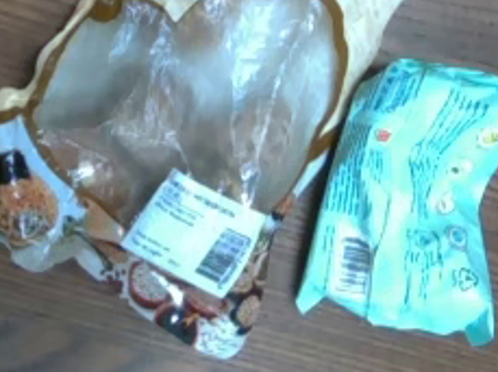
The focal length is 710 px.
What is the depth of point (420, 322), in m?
0.297
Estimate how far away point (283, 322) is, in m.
0.317
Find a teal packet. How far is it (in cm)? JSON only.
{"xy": [422, 205], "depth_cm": 29.8}
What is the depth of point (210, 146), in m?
0.285
